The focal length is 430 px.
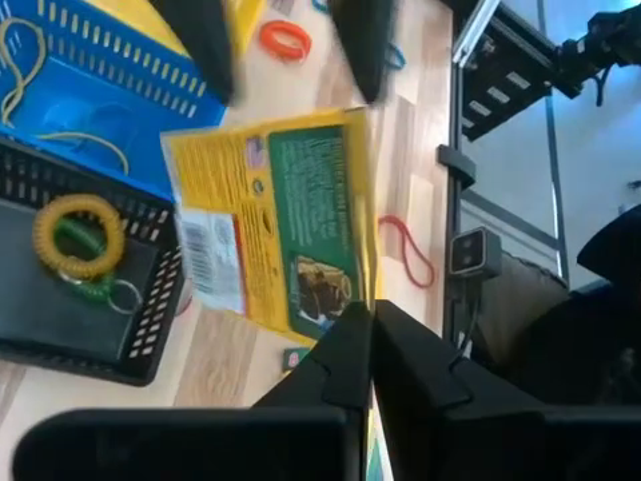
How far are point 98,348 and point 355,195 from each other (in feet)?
0.786

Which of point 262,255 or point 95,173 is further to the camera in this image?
point 95,173

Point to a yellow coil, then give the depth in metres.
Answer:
[80, 234], 0.285 metres

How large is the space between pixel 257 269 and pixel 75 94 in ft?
0.878

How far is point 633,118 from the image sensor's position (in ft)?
10.486

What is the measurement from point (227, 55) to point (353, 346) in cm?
10.2

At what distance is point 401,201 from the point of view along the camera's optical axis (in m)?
0.457

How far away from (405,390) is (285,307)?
70 millimetres

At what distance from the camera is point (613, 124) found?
2.955 metres

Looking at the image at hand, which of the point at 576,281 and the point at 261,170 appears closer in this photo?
the point at 261,170

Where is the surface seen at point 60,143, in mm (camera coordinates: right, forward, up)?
(-181, 306, 67)

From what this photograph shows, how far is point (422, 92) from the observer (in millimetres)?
539

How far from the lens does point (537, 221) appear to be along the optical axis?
2.107 metres

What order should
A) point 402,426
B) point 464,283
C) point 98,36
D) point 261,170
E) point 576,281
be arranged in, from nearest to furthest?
point 402,426, point 261,170, point 98,36, point 464,283, point 576,281

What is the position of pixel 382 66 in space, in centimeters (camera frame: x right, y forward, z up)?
(2.4, 16.3, 6.6)

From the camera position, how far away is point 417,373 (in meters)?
0.068

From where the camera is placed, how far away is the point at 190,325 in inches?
12.24

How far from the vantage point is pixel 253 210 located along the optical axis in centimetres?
13.9
